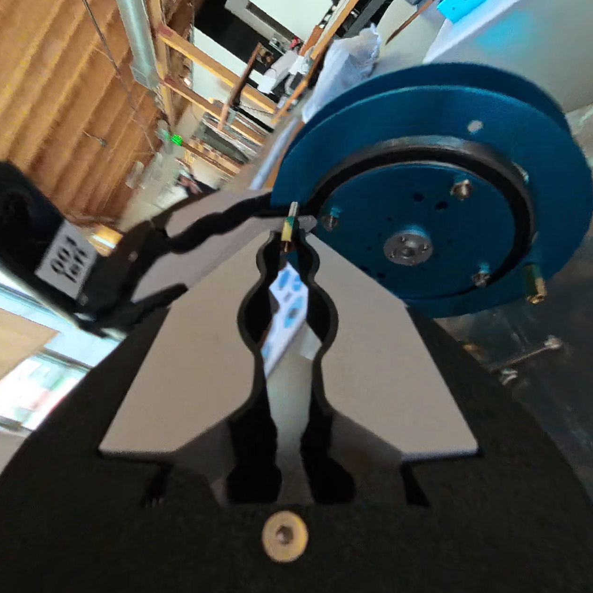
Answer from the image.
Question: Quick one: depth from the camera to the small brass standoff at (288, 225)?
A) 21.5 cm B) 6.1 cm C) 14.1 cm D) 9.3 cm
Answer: C

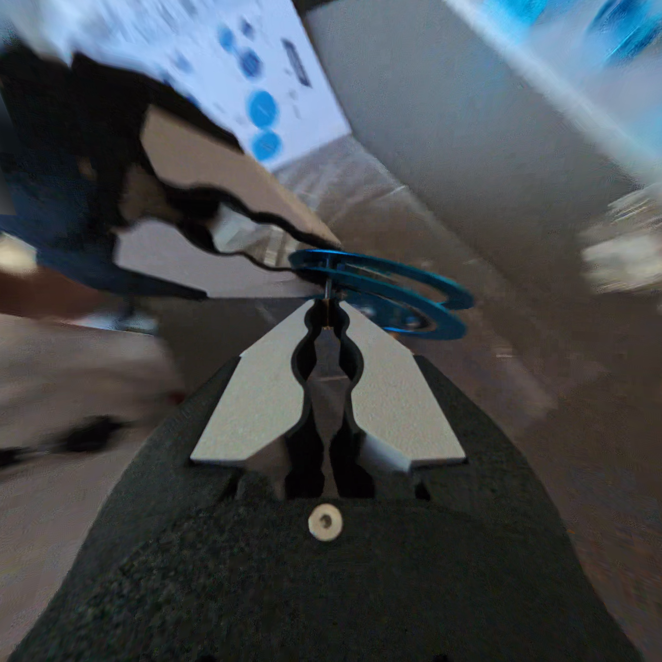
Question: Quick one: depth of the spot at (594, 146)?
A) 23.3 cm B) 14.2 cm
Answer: A

